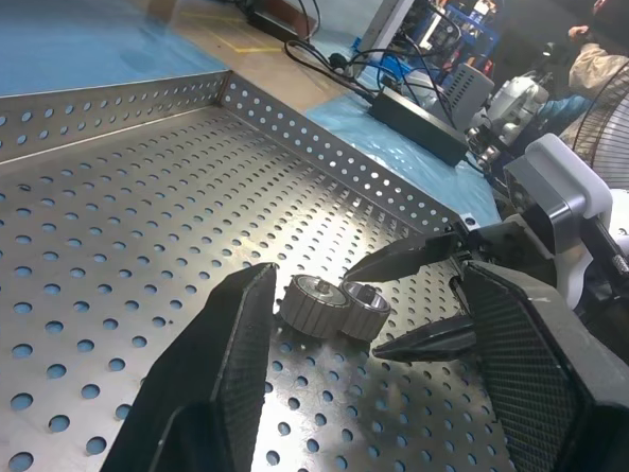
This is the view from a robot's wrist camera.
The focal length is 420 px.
Estimate depth: pixel 22,388.
Answer:
146 mm
Okay, how far behind pixel 301,389 does pixel 159,219 sit?
Answer:
45 mm
Estimate depth: pixel 55,217.
Answer:
211 mm
Estimate how far from the lens pixel 255,244 is.
Answer:
279 mm
From this vantage point, how far off is pixel 314,444?
Answer:
186 mm
What's the as-the-crow-flies distance from pixel 7,389 to pixel 55,217?
Answer:
95 mm
